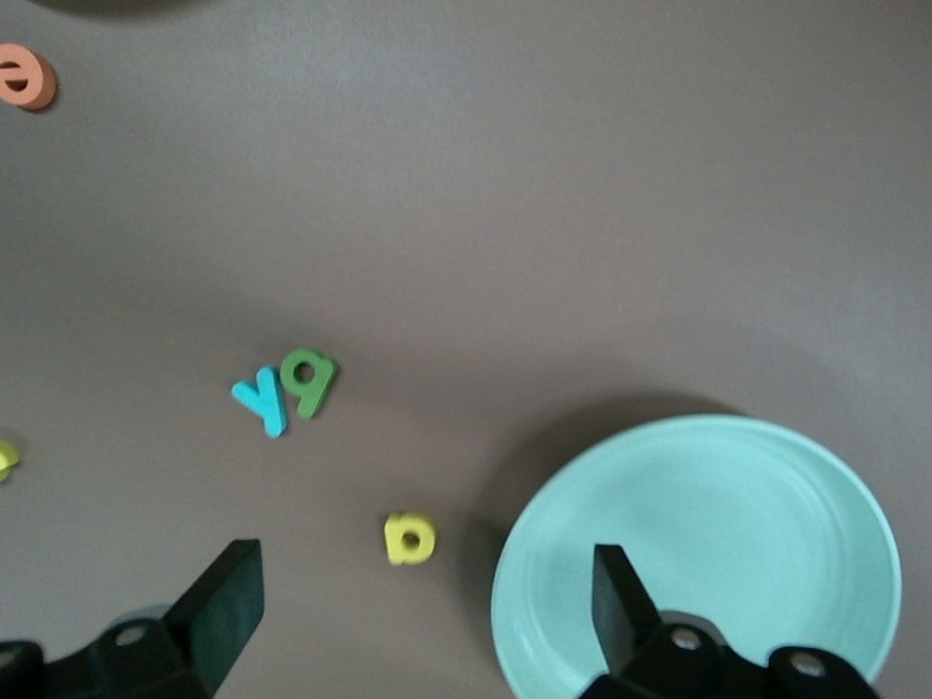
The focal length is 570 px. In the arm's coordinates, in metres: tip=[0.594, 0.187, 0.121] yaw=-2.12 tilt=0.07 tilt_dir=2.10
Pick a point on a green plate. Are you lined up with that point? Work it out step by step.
Green plate: pixel (746, 527)
Where the gripper would land: (453, 426)
Error right in the picture ~ 0.149 m
Error up in the picture ~ -0.052 m
Picture right, in the arm's axes = (cos(yaw), sin(yaw)) = (cos(-2.12), sin(-2.12)) = (-0.522, -0.853)
Picture up, in the arm's axes = (-sin(yaw), cos(yaw)) = (0.853, -0.522)
Move = error right * picture right + error up * picture up = 0.149 * (-0.522, -0.853) + (-0.052) * (0.853, -0.522) = (-0.122, -0.100) m
New position = tip + move = (0.594, 0.187) + (-0.122, -0.100) = (0.472, 0.087) m
Length of the move = sqrt((-0.122)**2 + (-0.100)**2) = 0.158 m
Lined up (within 0.02 m)? 0.158 >= 0.02, so no
